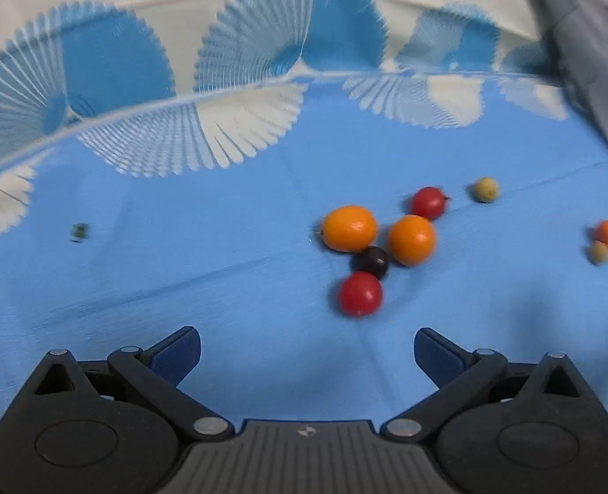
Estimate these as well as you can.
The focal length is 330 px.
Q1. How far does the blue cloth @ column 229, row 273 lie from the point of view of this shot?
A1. Around 23.5 centimetres.

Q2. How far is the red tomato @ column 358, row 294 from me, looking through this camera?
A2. It's about 21.4 centimetres away.

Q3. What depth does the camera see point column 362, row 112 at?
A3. That's 36.0 centimetres.

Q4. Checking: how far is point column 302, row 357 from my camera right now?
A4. Its depth is about 20.4 centimetres.

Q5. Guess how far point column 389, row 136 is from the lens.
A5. 34.1 centimetres from the camera.

